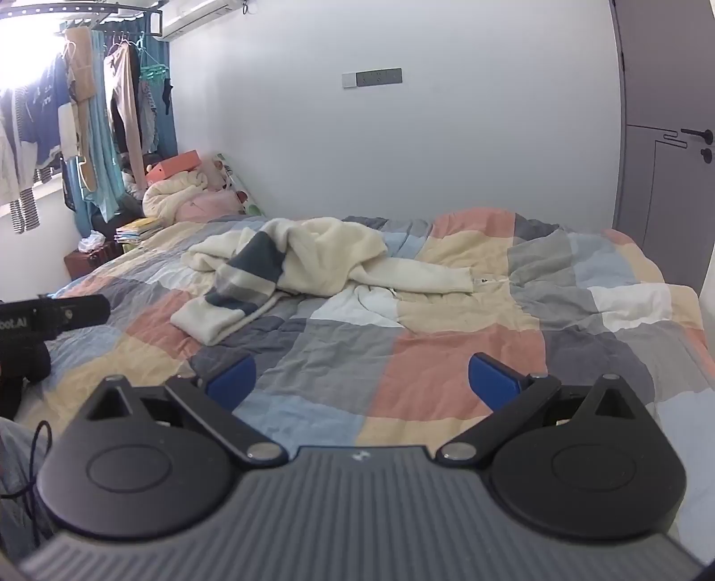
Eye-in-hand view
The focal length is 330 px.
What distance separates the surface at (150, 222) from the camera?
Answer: I'd estimate 162 centimetres.
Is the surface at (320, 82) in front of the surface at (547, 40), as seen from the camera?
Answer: No
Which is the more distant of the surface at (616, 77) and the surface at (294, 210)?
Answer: The more distant is the surface at (294, 210).
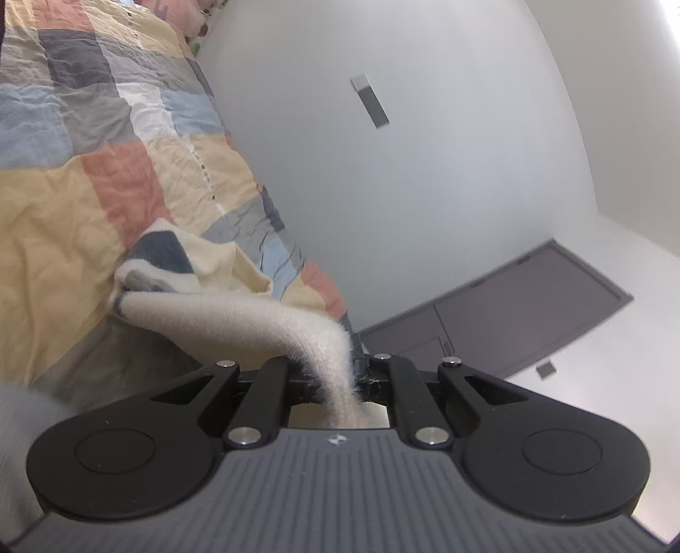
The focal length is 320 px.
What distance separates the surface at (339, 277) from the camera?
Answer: I'd estimate 218 centimetres.
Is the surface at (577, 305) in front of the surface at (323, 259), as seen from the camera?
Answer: Yes
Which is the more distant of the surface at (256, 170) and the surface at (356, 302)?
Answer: The more distant is the surface at (356, 302).
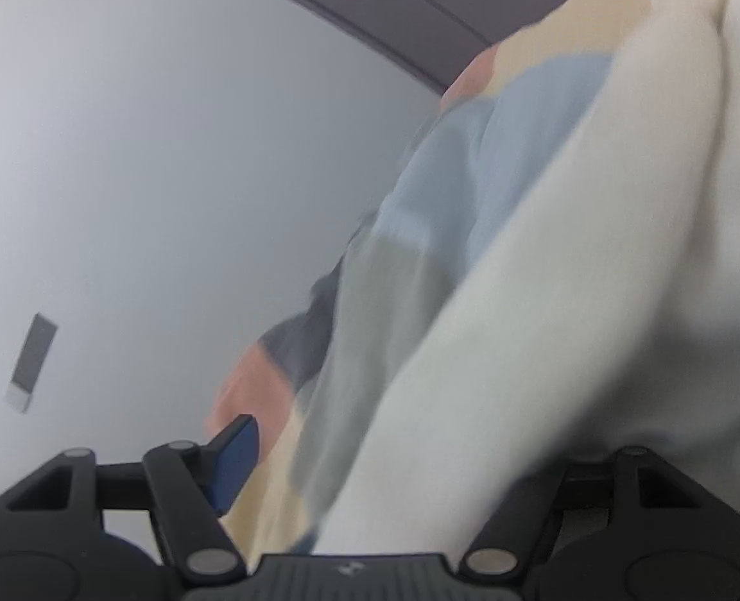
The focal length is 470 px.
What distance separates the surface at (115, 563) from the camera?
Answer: I'd estimate 5 centimetres.
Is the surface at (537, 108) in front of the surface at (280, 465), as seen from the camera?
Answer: Yes
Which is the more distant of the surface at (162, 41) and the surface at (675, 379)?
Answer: The more distant is the surface at (162, 41).
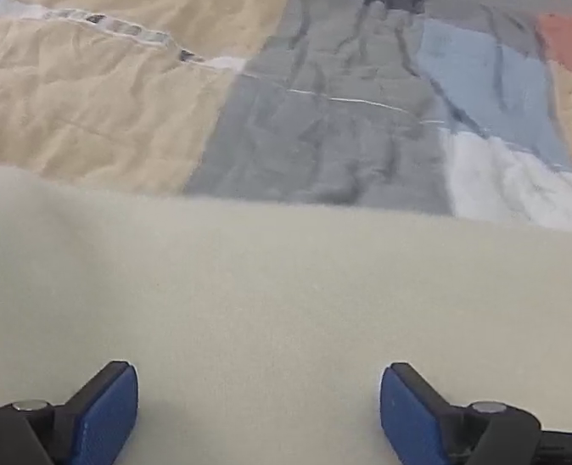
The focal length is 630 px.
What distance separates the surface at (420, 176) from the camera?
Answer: I'd estimate 40 centimetres.
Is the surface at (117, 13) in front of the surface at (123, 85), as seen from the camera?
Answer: No
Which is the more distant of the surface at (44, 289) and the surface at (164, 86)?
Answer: The more distant is the surface at (164, 86).
